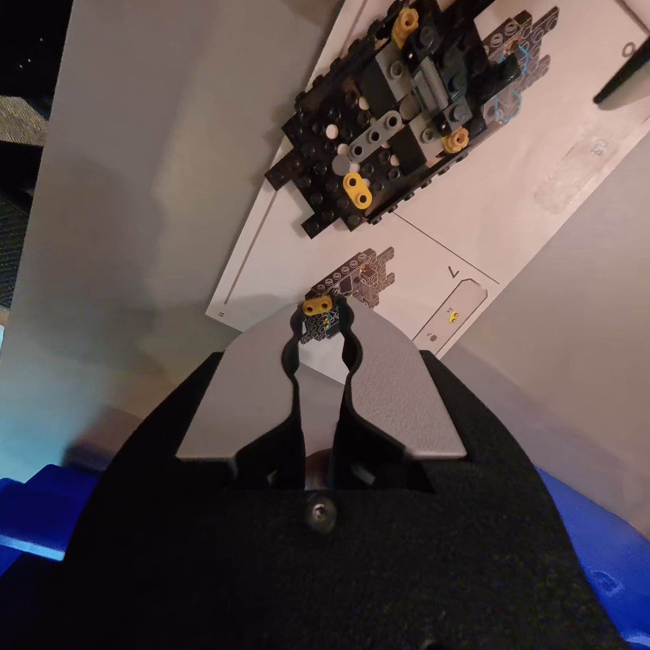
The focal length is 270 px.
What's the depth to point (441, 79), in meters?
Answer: It's about 0.100 m away.
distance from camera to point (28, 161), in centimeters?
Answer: About 26.8 cm from the camera.
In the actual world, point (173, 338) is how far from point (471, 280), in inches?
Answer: Roughly 6.7 in in a straight line.
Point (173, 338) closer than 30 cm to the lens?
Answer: Yep.
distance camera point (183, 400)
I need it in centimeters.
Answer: It's about 7.7 cm away.
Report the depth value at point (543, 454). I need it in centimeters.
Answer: The camera is 19.3 cm from point (543, 454).
